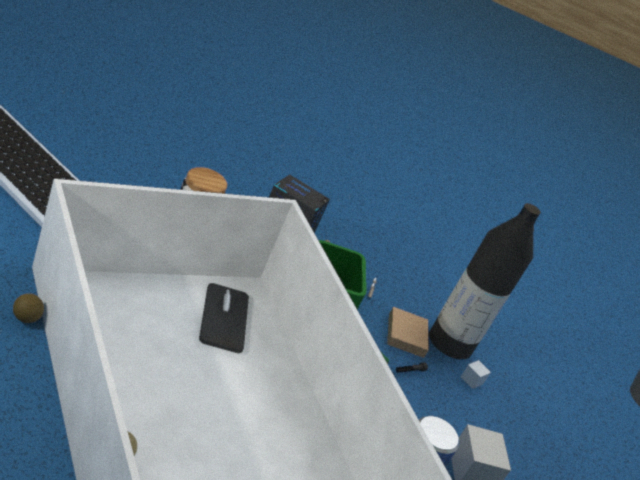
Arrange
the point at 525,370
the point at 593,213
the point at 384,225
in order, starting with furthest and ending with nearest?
the point at 593,213 → the point at 384,225 → the point at 525,370

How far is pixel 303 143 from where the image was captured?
6.710ft

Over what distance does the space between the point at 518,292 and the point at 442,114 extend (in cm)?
77.7

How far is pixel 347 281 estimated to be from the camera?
1.66m

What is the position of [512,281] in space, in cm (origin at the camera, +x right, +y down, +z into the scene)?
(32.6, 7.0, 150.8)

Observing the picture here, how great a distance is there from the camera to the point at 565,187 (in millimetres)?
2400

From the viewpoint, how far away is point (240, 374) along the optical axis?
1361mm

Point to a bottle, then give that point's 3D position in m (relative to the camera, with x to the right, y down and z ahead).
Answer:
(485,285), at (0.281, 0.077, 1.513)

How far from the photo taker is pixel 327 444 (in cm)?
131.2

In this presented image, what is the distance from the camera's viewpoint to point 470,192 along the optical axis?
2.16 m

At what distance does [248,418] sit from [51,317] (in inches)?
12.44

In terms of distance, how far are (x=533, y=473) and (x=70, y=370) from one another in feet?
2.46

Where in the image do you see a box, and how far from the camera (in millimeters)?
[408,332], 1578 millimeters

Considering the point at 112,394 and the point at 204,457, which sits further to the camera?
the point at 204,457

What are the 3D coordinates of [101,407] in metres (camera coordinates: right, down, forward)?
(-0.254, 0.195, 1.036)

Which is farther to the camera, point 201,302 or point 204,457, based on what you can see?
point 201,302

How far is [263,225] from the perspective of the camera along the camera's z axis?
1.50 m

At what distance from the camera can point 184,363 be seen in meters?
1.34

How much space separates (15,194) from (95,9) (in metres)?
0.87
